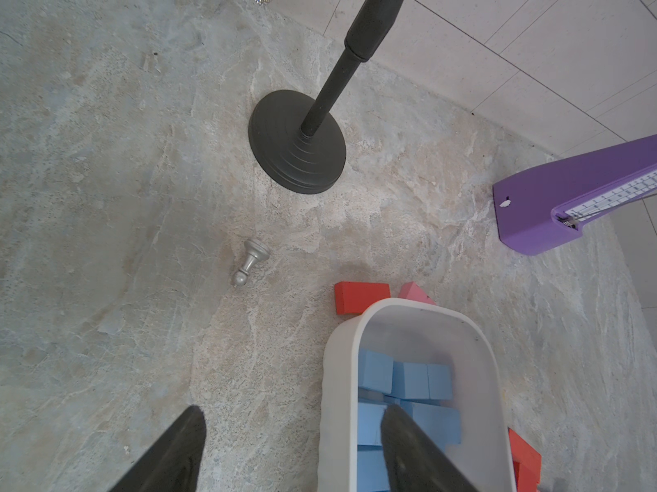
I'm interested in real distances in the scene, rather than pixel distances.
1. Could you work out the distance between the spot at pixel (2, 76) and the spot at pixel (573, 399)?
Estimated: 72.1 centimeters.
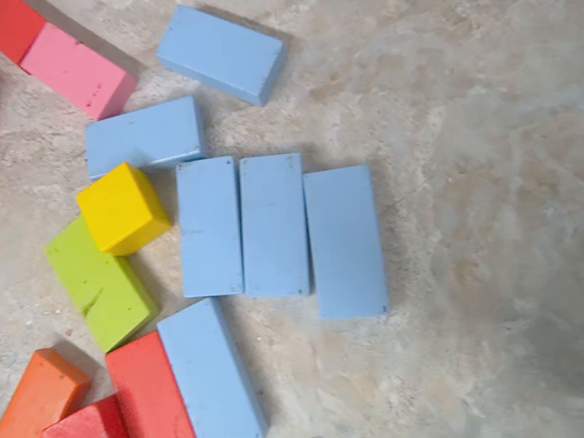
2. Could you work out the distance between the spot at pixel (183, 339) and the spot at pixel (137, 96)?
Estimated: 12.5 centimeters.
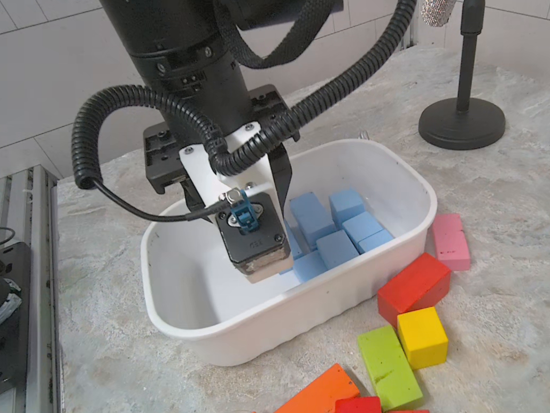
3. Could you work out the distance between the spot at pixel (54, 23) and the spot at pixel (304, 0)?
Estimated: 55.2 centimeters.
